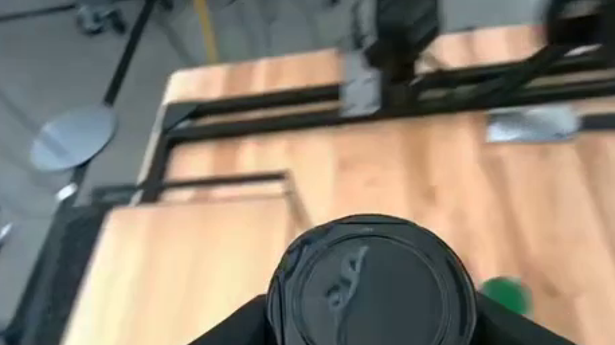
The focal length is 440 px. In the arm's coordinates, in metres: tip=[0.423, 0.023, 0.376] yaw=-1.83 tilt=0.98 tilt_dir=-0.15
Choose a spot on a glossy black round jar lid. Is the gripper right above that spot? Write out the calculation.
Glossy black round jar lid: at (371, 310)
Spot straight below the gripper: (371, 313)
Error right in the image ~ 0.002 m
Error up in the image ~ -0.010 m
Image right, in the arm's axes = (cos(yaw), sin(yaw)) = (cos(-1.83), sin(-1.83)) = (-0.256, -0.967)
Image up, in the arm's axes = (-sin(yaw), cos(yaw)) = (0.967, -0.256)
Move = error right * image right + error up * image up = 0.002 * (-0.256, -0.967) + (-0.010) * (0.967, -0.256) = (-0.010, 0.001) m
New position = tip + move = (0.423, 0.023) + (-0.010, 0.001) = (0.413, 0.024) m
Distance to move = sqrt((-0.010)**2 + 0.001**2) = 0.010 m
Lined up (within 0.02 m)? 0.010 < 0.02, so yes
